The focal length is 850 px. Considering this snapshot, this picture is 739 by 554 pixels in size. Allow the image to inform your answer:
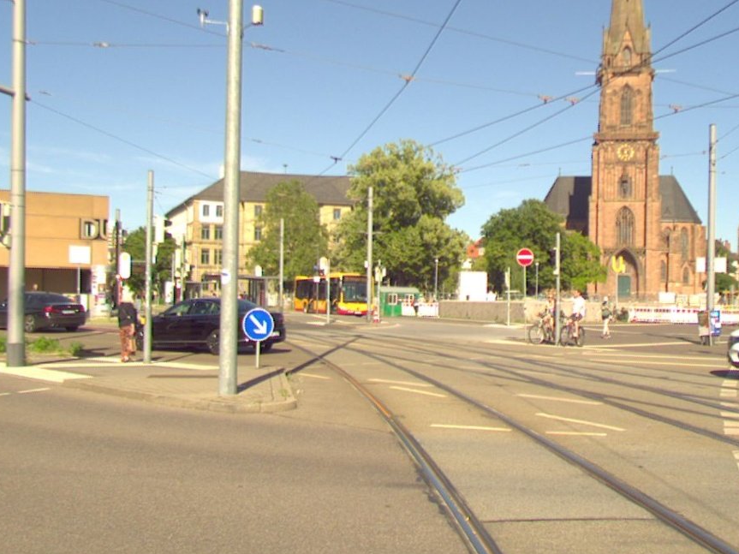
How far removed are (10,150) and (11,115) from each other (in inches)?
26.9

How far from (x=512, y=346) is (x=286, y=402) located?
18530mm

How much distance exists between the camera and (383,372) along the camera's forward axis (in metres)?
17.6

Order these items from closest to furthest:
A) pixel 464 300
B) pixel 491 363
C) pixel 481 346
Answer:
pixel 491 363 → pixel 481 346 → pixel 464 300

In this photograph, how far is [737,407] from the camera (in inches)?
472

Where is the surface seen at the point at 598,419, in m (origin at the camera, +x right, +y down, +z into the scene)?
(2.86, 1.72, 10.49)

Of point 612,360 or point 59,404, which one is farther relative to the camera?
point 612,360

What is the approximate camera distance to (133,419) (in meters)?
10.6

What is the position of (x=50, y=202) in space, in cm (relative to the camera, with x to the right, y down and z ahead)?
(-2038, -462, 5630)

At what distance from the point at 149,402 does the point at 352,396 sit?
3045 millimetres

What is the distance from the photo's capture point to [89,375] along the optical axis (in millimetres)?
16317

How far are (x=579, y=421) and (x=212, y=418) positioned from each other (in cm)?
446

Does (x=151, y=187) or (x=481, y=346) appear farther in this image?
(x=151, y=187)

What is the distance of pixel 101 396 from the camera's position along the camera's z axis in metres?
12.8

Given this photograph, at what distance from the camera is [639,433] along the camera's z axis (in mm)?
9276

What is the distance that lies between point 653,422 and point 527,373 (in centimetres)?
733

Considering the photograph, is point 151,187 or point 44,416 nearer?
point 44,416

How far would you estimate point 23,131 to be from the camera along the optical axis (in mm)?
17415

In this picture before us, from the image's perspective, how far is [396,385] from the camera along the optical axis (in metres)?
14.6

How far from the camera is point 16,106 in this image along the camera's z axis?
17.3m

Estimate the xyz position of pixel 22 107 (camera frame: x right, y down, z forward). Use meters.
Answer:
(-6.86, -3.28, 17.49)

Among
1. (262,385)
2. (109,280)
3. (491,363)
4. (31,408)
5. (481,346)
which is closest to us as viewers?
(31,408)

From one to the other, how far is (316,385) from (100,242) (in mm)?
45971
